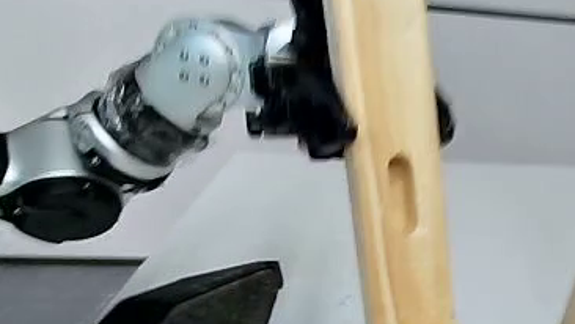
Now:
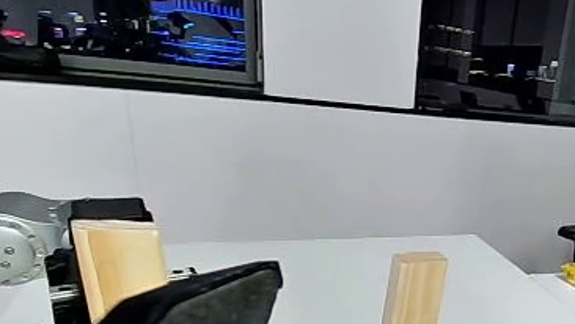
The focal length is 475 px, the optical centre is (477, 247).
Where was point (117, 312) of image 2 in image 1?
on the gripper
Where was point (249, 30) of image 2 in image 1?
out of view
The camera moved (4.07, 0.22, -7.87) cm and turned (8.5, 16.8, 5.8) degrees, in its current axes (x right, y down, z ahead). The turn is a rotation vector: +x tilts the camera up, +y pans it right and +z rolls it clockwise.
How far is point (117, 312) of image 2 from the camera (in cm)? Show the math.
In image 1: it moves with the camera, so can't triangulate
Depth: about 6.8 cm
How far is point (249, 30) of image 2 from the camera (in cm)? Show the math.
In image 1: out of view, so can't triangulate
Depth: about 144.4 cm
